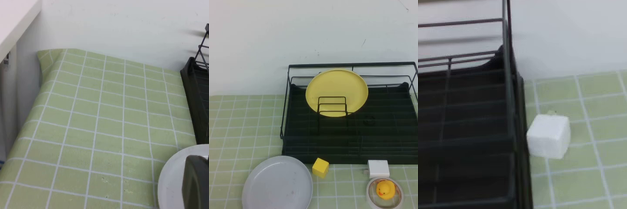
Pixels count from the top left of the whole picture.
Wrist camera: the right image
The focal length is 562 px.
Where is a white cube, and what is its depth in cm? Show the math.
Pixel: (547, 136)
Endpoints: (548, 114), (548, 158)
Size in the image = 158 - 114 = 44 px
Actual size ≈ 4.5 cm
Depth = focal length * actual size / size in the image = 562 * 4.5 / 44 = 57.5 cm
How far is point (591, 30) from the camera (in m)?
0.65
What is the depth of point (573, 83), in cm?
63.9
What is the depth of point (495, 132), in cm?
55.4
